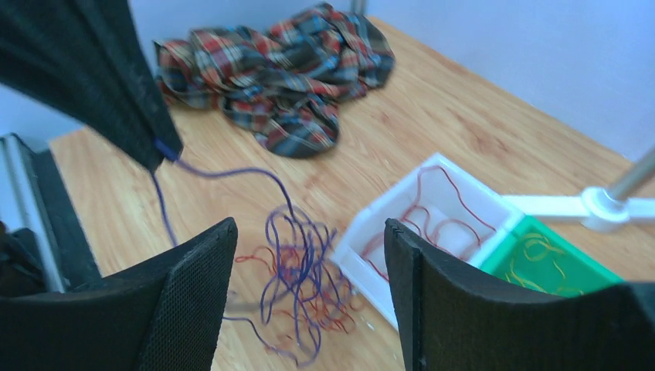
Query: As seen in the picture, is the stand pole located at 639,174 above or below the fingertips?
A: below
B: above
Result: B
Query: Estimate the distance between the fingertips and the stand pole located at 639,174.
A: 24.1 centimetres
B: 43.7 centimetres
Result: B
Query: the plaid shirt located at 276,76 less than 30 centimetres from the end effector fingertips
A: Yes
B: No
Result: B
